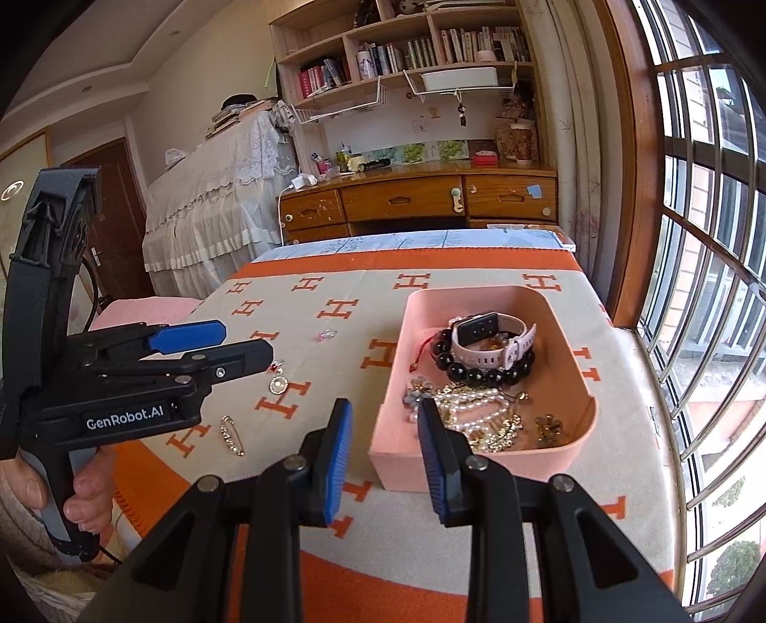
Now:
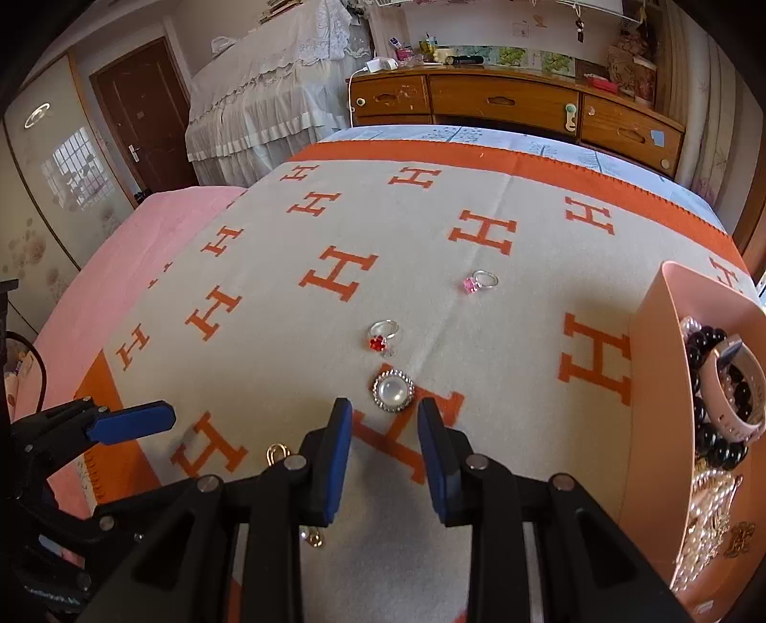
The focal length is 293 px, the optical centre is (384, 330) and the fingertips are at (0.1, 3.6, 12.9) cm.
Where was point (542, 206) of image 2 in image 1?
[380, 285]
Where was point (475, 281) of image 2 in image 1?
[324, 335]
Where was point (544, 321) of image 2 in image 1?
[357, 345]
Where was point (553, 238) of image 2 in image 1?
[378, 303]
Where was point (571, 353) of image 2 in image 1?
[370, 356]
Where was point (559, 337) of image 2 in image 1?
[365, 351]
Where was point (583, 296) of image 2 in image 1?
[386, 328]
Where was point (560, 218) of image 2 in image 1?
[389, 289]
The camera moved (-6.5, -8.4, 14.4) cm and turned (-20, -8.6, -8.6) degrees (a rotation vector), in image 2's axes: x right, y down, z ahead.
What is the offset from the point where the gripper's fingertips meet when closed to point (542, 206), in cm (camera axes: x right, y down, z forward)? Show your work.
In image 1: (380, 285)
Lens distortion: too large to triangulate
Depth by eye ≈ 20.7 cm
Right of the camera ≈ 13.5 cm
Down from the camera ≈ -10.5 cm
From the fingertips = (right, down, depth) − fingertips = (13.5, -10.5, 20.7) − (0.1, 3.6, 12.9) = (13.4, -14.1, 7.8) cm
Between the fingers? no
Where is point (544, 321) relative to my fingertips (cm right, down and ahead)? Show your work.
In image 1: (357, 345)
Lens distortion: too large to triangulate
Depth by eye ≈ 14.4 cm
Right of the camera ≈ 8.8 cm
Down from the camera ≈ -0.5 cm
From the fingertips = (right, down, depth) − fingertips = (8.8, -0.5, 14.4) − (0.1, 3.6, 12.9) = (8.7, -4.1, 1.5) cm
Between the fingers? no
